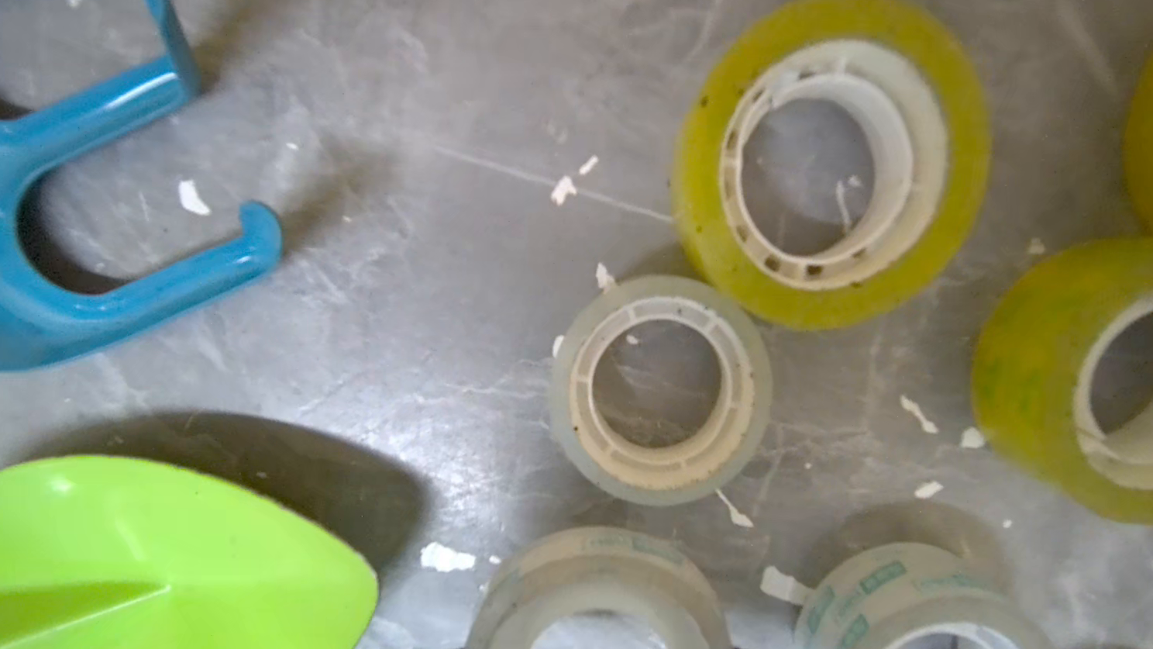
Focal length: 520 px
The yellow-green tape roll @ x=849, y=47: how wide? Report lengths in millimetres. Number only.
48
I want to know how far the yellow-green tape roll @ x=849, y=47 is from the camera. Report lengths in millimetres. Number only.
81
